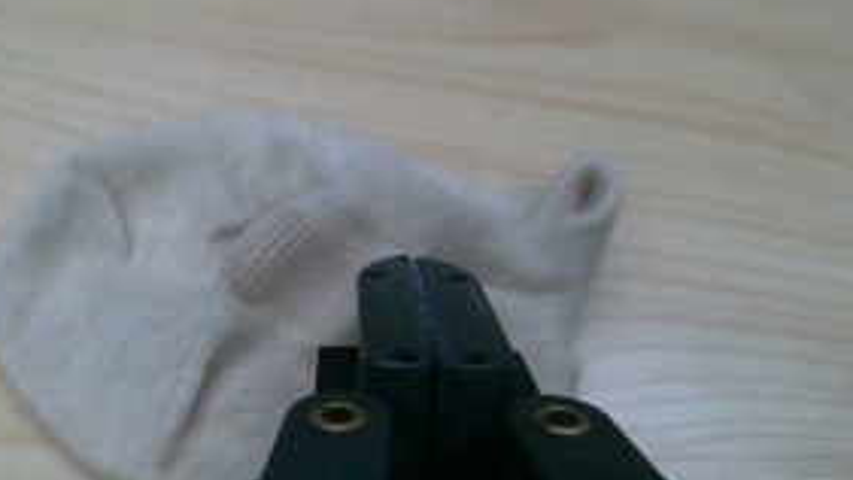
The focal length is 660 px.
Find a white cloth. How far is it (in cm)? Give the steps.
Position in the image: (189, 238)
Opposite edges: (7, 372), (614, 175)
Size in the image = sqrt((614 - 7)**2 + (372 - 175)**2) = 638 px
Real size ~ 11.2 cm
Depth = focal length * real size / size in the image = 660 * 11.2 / 638 = 11.6 cm
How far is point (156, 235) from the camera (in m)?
0.112
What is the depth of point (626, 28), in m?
0.161
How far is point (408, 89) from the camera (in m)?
0.152
